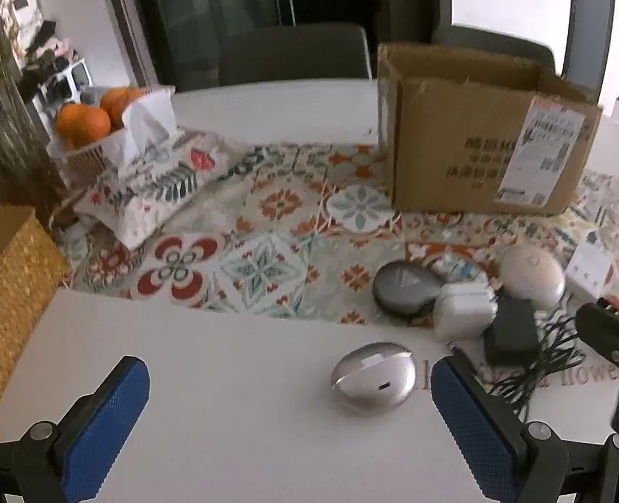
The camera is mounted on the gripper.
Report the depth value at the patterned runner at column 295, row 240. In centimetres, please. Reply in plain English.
In camera coordinates, the patterned runner at column 295, row 240 has a depth of 35.7 cm.
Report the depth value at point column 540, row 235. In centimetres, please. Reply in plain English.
In camera coordinates, point column 540, row 235 has a depth of 33.3 cm.
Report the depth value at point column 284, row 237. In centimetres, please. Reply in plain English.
In camera coordinates, point column 284, row 237 has a depth of 36.2 cm.
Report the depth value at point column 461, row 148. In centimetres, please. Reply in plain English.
In camera coordinates, point column 461, row 148 has a depth of 30.1 cm.
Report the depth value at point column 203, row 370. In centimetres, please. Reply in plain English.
In camera coordinates, point column 203, row 370 has a depth of 26.6 cm.
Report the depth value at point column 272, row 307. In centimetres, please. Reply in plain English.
In camera coordinates, point column 272, row 307 has a depth of 30.4 cm.
